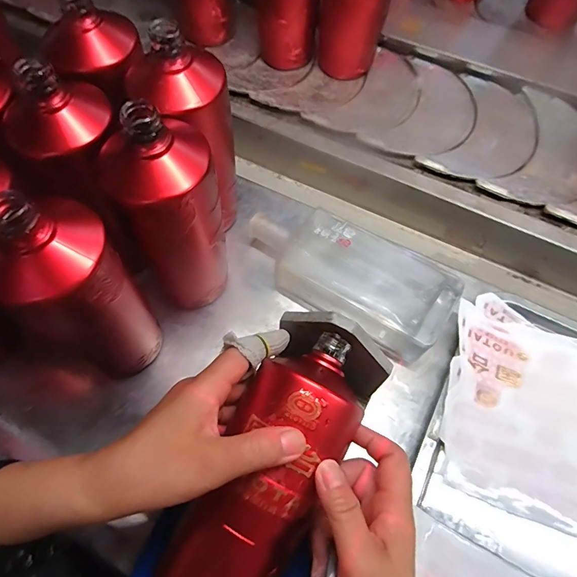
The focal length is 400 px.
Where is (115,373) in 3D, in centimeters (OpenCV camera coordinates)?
(-17.6, 8.7, 39.2)

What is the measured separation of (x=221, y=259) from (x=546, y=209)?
37.3 cm

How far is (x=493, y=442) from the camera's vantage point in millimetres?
380

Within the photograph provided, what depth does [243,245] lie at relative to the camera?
0.485m

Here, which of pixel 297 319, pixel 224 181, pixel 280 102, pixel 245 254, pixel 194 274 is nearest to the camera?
pixel 297 319

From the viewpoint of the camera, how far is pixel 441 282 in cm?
40.9

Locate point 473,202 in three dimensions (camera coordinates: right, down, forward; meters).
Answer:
(0.206, -0.094, 0.466)

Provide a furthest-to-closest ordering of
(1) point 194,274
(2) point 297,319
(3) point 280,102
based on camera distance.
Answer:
1. (3) point 280,102
2. (1) point 194,274
3. (2) point 297,319

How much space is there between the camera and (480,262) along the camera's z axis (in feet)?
1.675

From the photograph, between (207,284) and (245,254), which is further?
(245,254)

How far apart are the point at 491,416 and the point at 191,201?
1.116ft

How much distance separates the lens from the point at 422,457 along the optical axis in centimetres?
35.5

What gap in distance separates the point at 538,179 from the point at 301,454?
44.9 centimetres

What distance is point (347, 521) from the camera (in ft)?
0.733

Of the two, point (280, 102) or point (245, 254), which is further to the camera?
point (280, 102)

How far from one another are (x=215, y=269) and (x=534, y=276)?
0.376 metres

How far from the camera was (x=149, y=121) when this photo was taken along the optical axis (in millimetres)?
261

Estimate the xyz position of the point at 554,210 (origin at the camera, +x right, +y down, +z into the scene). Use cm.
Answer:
(29.7, -8.5, 47.3)

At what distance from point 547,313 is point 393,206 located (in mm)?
207

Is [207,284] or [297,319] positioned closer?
[297,319]

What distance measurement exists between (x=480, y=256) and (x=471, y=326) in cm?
13.7

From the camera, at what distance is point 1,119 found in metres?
0.308

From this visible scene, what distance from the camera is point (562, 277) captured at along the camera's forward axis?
18.67 inches
